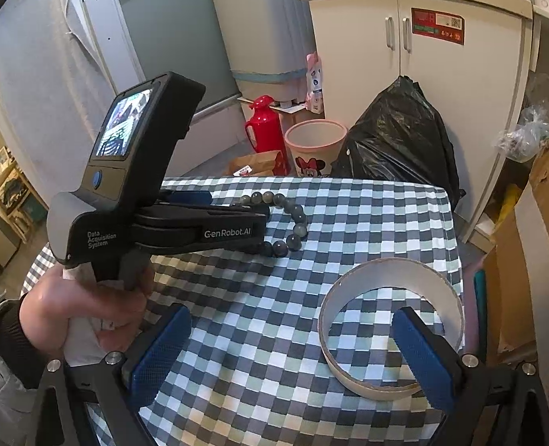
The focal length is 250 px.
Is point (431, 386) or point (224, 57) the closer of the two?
point (431, 386)

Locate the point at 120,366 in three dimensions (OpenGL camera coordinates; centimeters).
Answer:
(-5.3, -4.7, -6.1)

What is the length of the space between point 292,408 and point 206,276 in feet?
0.41

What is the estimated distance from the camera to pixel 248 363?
0.14 metres

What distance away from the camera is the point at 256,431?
0.360 ft

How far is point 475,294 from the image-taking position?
17.6 centimetres

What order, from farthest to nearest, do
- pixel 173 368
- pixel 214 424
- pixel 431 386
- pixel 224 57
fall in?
pixel 224 57 → pixel 173 368 → pixel 214 424 → pixel 431 386

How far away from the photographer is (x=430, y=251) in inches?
6.14

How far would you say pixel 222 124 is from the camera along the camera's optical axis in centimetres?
133.6

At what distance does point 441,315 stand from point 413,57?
680mm

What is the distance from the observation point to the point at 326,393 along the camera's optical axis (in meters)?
0.12

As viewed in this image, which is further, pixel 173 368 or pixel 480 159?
pixel 480 159

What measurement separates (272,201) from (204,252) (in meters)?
0.08

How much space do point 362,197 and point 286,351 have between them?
145 mm

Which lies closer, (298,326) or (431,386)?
(431,386)

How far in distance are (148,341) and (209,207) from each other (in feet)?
0.32

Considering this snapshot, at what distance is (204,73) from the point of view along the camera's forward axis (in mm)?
1113

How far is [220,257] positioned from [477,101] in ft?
2.19

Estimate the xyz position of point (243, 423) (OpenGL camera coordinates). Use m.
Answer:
(-0.022, -0.122, -0.115)

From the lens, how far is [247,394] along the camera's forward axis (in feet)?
0.42

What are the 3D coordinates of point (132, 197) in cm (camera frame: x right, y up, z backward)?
(-7.1, 1.3, -10.9)

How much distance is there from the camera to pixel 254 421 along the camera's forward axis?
0.12 m

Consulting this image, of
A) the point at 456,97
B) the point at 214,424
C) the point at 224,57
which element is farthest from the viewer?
the point at 224,57
